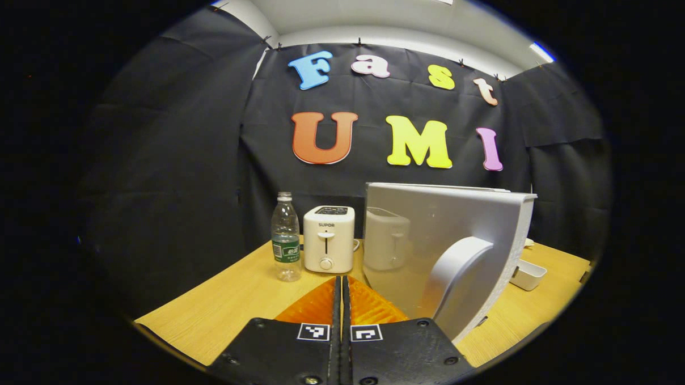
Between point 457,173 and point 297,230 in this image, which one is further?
point 457,173

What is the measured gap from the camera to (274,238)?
33.2 centimetres

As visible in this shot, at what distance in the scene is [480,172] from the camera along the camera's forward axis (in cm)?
72.9

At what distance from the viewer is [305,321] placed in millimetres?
77

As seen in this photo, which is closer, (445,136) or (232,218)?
(232,218)

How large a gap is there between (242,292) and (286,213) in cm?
20.5

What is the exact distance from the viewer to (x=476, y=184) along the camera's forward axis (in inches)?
28.89

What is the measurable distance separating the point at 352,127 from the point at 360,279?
0.703m

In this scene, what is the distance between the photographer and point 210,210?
575 mm

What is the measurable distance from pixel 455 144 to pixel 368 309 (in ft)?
3.107

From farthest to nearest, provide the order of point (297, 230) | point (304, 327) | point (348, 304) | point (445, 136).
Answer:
point (445, 136) → point (297, 230) → point (348, 304) → point (304, 327)

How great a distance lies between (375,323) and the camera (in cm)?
7.4

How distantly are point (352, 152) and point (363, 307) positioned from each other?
2.449 feet

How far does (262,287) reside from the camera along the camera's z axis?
29.3cm

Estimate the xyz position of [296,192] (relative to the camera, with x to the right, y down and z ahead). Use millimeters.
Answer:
(-199, -1, 762)

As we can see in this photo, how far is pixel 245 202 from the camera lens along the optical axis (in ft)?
2.401

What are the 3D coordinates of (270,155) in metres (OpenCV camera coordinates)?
(-0.319, -0.190, 0.747)
